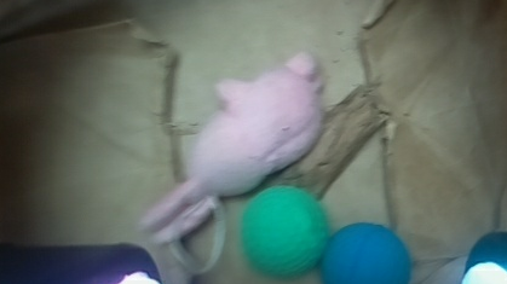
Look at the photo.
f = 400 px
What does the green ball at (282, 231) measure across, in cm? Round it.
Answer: It's about 4 cm across.
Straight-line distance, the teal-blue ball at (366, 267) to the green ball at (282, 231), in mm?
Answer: The distance is about 38 mm.
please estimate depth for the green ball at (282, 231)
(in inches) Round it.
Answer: 7 in or so.
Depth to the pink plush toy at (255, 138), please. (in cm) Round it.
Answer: 16 cm from the camera.
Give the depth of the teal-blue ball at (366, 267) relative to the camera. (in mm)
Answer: Close to 164 mm.
